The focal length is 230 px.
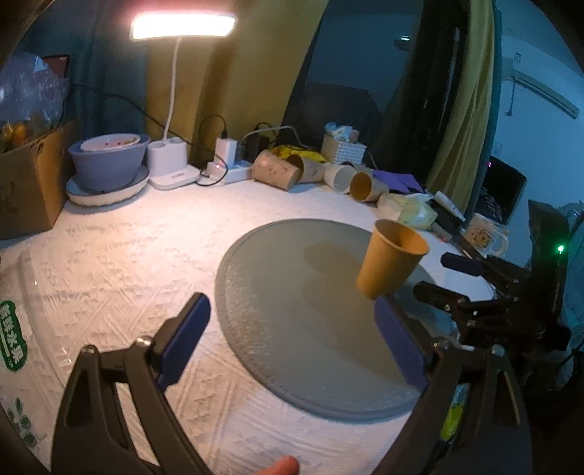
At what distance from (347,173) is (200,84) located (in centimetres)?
38.6

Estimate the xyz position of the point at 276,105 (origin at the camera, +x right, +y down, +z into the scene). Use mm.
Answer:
(-35, -322, 479)

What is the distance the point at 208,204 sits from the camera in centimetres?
35.3

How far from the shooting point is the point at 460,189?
93.5 centimetres

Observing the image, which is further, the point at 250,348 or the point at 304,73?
the point at 304,73

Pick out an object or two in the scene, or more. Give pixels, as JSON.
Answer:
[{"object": "mug", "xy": [485, 234]}]

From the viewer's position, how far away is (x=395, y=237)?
25.7cm

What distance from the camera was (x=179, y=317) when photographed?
8.7cm

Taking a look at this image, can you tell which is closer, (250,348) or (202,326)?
(202,326)

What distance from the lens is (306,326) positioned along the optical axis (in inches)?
7.85

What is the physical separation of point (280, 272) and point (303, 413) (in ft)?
0.521

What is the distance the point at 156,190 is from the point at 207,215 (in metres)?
0.134

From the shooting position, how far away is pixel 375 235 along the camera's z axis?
0.726ft

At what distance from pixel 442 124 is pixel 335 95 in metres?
0.697

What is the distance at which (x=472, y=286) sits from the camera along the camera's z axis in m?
0.317

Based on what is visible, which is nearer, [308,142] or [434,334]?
[434,334]

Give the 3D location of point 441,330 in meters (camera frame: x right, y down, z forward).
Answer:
(0.189, 0.117, 0.217)

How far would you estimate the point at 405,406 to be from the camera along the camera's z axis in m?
0.136
